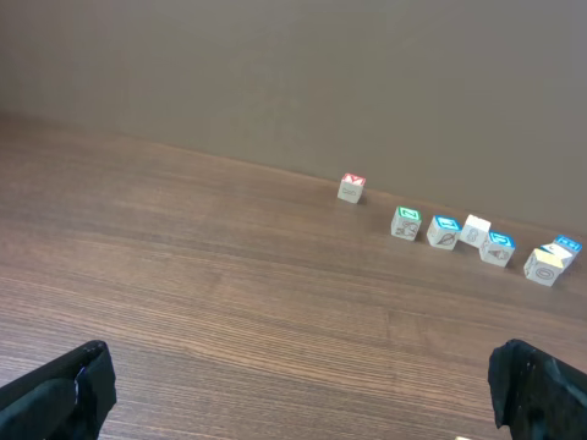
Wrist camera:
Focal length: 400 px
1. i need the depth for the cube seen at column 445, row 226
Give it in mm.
501 mm
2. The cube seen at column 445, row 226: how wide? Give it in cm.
3.7 cm
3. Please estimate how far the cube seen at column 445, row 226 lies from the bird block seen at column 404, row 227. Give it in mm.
52 mm
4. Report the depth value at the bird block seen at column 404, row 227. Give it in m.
0.505 m
